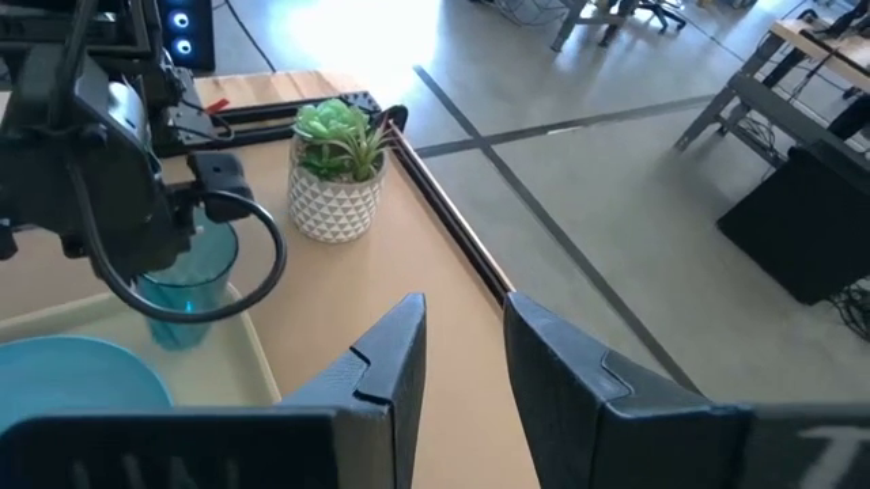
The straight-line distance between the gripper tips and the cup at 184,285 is thirty-eight centimetres.
